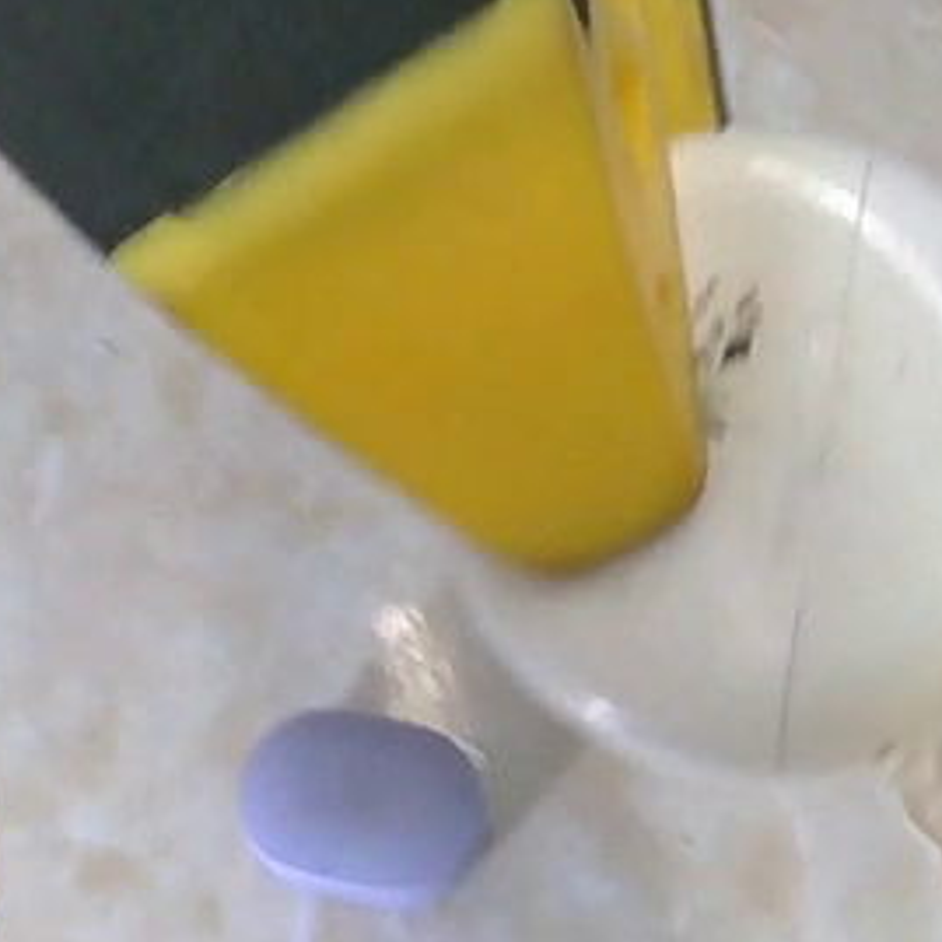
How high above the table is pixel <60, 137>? around 28.8 centimeters
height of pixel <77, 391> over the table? around 0.0 centimeters
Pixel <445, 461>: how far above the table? around 27.2 centimeters
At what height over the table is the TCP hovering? around 25.9 centimeters
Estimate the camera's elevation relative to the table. around 35.3 centimeters
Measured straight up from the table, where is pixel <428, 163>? around 29.2 centimeters
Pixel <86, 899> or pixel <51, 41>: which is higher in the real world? pixel <51, 41>
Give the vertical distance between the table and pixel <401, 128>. around 29.3 centimeters
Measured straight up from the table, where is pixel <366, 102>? around 29.4 centimeters
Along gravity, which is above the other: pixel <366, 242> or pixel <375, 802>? pixel <366, 242>
